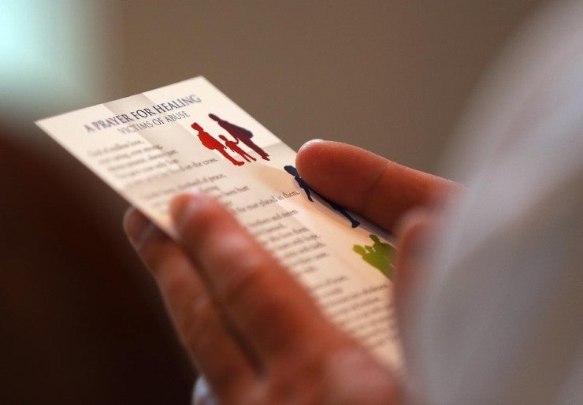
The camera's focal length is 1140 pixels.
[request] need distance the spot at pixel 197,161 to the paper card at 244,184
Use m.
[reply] 0.019 meters
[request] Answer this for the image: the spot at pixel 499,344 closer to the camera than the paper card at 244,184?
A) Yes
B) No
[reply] A)
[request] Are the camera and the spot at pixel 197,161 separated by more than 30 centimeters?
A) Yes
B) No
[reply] A)
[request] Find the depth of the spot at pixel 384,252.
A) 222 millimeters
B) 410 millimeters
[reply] B)
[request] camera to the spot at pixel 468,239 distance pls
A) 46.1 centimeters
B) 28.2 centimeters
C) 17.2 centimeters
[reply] B)
